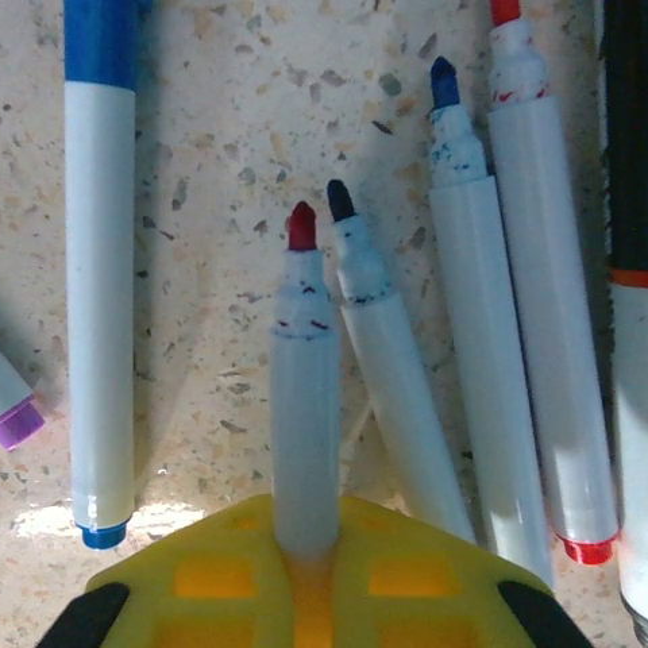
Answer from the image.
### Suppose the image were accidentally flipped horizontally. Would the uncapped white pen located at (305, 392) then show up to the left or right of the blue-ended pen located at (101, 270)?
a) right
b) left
b

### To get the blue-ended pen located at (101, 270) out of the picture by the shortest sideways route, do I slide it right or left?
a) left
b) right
a

